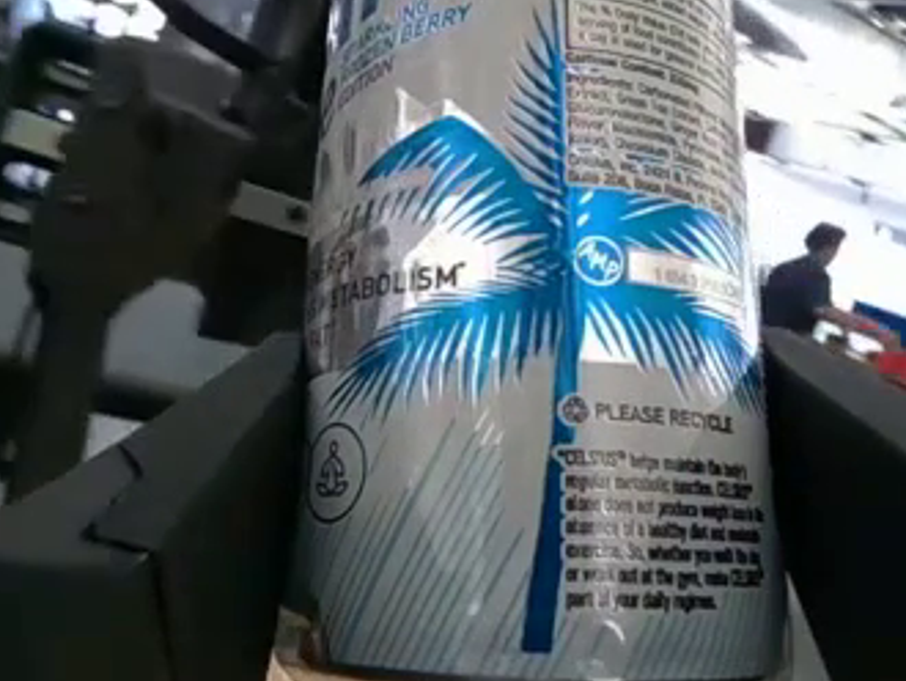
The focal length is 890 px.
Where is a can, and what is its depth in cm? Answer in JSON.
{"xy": [528, 264], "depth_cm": 8.3}
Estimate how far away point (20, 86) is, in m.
0.223
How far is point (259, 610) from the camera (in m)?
0.082
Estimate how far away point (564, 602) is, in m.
0.072
